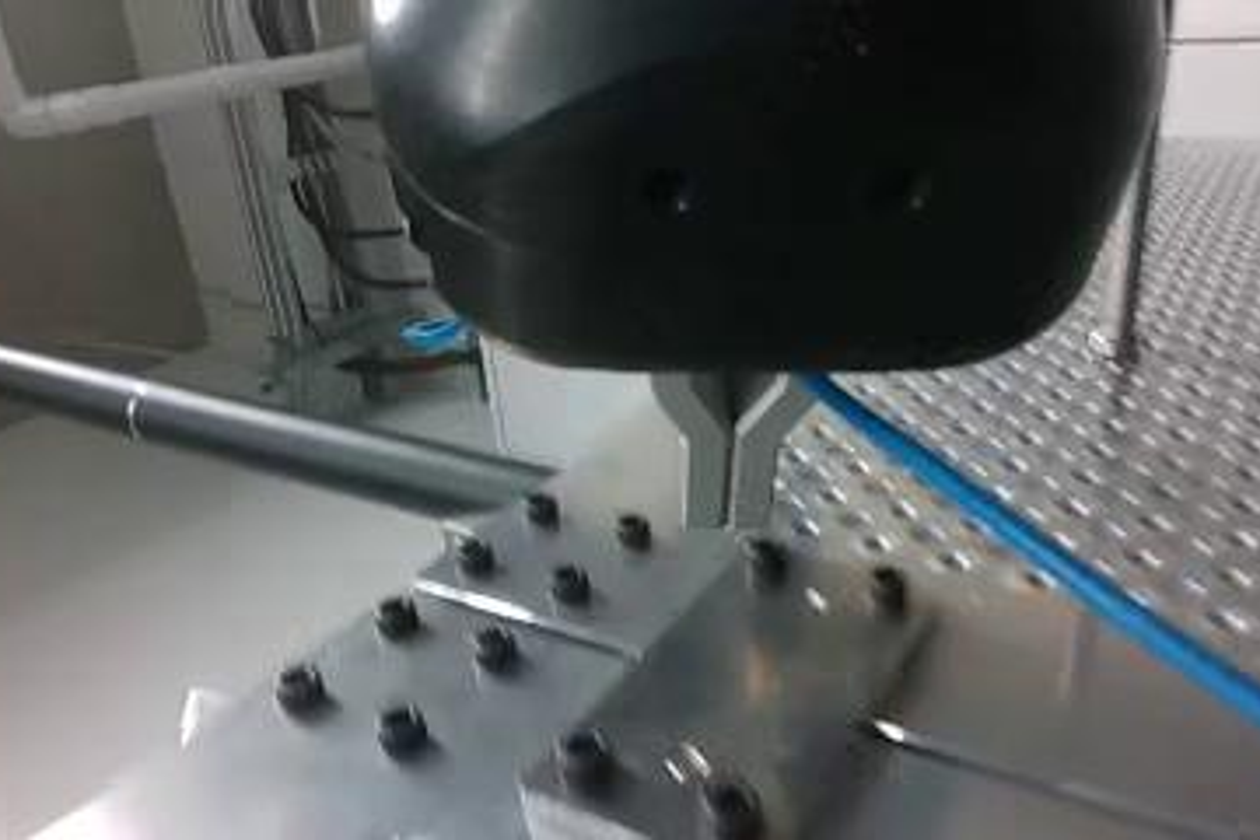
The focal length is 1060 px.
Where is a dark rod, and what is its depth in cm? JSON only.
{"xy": [439, 481], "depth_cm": 40.3}
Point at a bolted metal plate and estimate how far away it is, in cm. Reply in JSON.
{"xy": [778, 663], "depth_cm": 22.8}
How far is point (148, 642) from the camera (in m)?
1.499
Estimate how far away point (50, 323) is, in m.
2.302
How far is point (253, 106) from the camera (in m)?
1.830
